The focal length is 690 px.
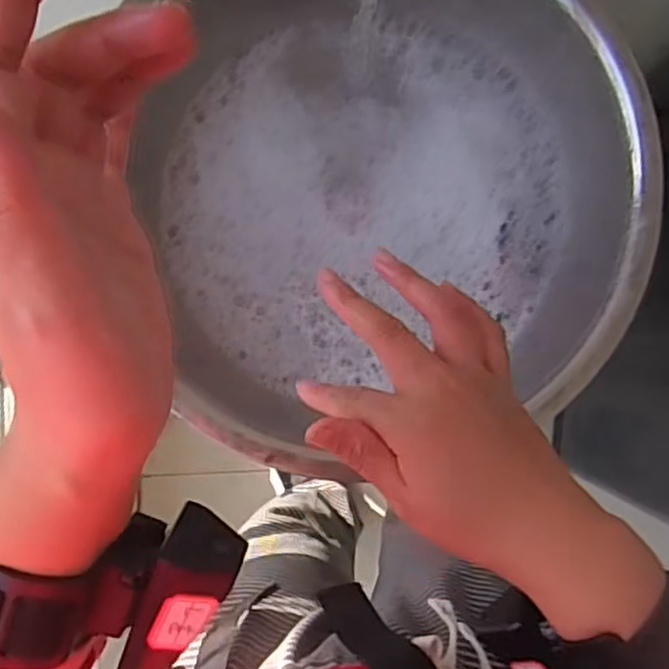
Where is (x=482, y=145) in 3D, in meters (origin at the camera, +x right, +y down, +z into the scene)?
(0.171, -0.218, 0.799)

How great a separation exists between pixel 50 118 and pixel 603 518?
27.3cm

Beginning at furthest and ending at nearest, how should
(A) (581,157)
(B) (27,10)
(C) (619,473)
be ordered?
(C) (619,473)
(A) (581,157)
(B) (27,10)

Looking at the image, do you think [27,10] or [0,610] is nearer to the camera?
[27,10]

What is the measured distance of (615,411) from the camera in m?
1.222

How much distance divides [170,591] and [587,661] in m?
0.207

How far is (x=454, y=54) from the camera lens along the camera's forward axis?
32.28 inches

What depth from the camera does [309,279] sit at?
79.0 cm

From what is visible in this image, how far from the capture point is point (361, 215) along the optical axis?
80.2cm

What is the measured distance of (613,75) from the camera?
68.0 cm

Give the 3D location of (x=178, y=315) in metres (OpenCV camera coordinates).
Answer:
(-0.177, -0.022, 0.783)

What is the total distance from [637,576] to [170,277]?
604 millimetres

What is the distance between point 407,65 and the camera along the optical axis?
810mm

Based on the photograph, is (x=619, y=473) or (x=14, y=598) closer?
(x=14, y=598)

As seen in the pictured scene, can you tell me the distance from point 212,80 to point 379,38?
19.9 centimetres

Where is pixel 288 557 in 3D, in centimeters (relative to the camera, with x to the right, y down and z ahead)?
(-4.8, 23.2, 72.1)

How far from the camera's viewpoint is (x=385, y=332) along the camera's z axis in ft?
1.088

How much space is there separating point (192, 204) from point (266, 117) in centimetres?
13.0

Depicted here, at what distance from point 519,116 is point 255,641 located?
62.8cm

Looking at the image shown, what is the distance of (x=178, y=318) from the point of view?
77.8 cm

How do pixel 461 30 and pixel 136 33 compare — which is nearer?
pixel 136 33

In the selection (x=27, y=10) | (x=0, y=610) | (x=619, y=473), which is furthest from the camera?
(x=619, y=473)

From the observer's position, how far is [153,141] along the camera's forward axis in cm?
78.9
